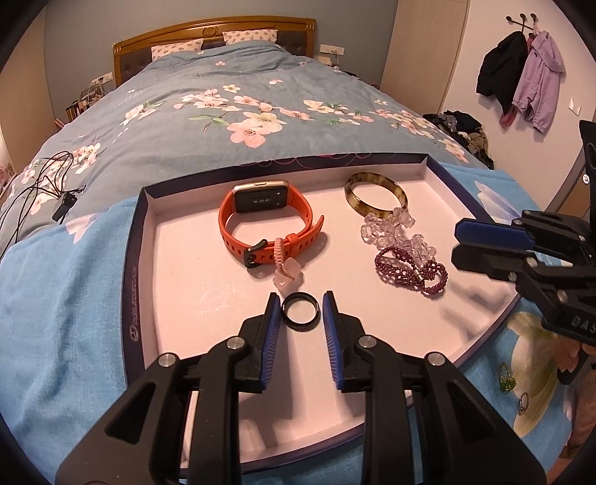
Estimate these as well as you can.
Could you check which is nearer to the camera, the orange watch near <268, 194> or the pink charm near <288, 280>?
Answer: the pink charm
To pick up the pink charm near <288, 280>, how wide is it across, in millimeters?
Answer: 19 mm
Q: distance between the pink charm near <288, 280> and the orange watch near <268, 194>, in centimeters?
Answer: 6.7 cm
